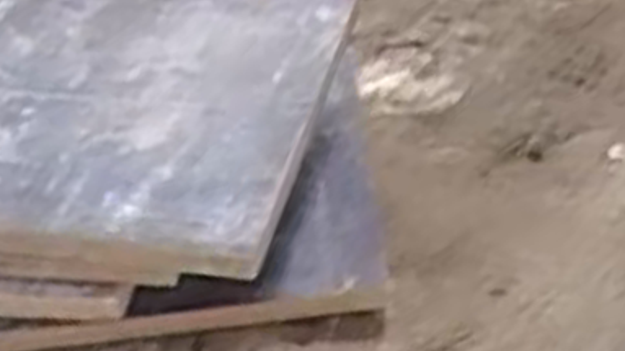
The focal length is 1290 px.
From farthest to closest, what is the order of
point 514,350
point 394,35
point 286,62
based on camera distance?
point 394,35 > point 286,62 > point 514,350

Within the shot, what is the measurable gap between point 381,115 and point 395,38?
10.5 centimetres

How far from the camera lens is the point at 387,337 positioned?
0.730 m

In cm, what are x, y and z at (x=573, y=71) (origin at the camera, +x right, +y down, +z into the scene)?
(19.0, -7.6, 93.6)

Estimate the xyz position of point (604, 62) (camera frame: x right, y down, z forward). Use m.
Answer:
(0.215, -0.083, 0.946)

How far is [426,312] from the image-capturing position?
744 millimetres

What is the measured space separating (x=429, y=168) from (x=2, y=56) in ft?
0.919

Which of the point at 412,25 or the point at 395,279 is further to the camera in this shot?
the point at 412,25

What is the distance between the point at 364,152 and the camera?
0.833m

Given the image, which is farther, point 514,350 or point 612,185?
point 612,185

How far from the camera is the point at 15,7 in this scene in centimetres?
85.4

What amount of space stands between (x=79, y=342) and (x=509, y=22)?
43.9cm

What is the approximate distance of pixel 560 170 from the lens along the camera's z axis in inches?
33.15

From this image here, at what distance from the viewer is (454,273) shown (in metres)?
0.767

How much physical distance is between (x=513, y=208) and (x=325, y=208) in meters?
0.122

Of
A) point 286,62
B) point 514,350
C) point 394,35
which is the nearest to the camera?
point 514,350

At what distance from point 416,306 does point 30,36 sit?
11.87 inches

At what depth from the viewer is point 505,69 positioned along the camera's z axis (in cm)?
93.8

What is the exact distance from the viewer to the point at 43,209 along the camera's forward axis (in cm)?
71.1

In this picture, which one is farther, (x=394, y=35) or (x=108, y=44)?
(x=394, y=35)

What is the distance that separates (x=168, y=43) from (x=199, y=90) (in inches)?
1.98

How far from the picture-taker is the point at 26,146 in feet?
2.439

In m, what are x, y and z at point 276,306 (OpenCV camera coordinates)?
(-0.020, 0.074, 0.736)
